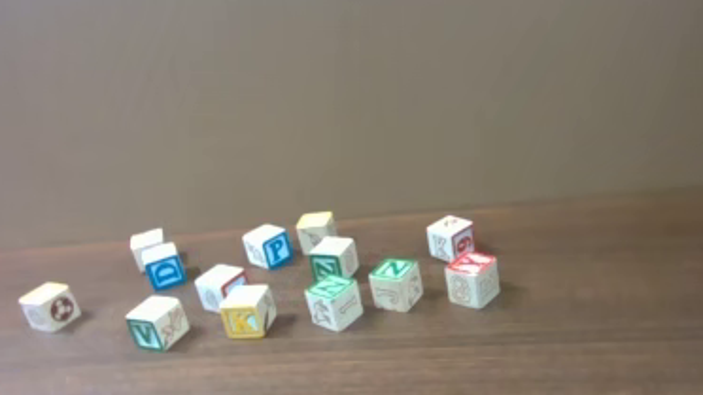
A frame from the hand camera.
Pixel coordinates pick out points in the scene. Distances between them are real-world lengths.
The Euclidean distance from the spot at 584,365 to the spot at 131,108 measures 0.521m.
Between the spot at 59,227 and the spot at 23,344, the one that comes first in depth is the spot at 23,344.
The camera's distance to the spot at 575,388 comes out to 0.351m.
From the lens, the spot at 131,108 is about 0.676m away.
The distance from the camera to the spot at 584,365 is 0.369m.
